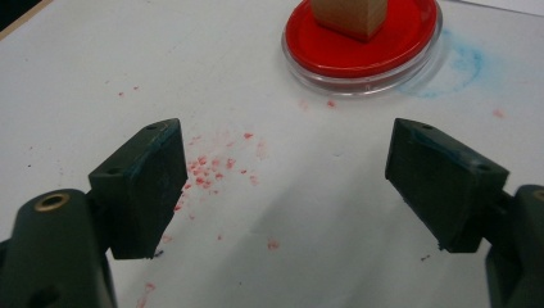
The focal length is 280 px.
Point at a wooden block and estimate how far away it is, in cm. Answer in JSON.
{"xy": [354, 17], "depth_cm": 12.9}
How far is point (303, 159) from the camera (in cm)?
13.0
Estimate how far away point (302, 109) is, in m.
0.144
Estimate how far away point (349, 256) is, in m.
0.104
